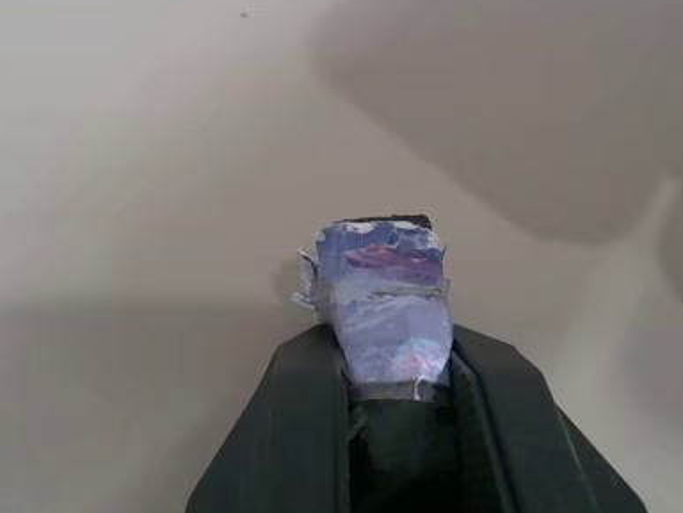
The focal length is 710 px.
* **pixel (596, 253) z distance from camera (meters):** 0.118
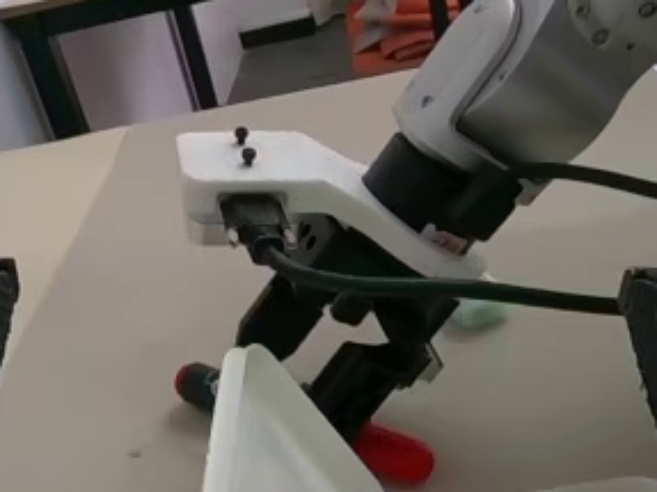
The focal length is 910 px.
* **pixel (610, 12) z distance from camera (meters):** 0.282
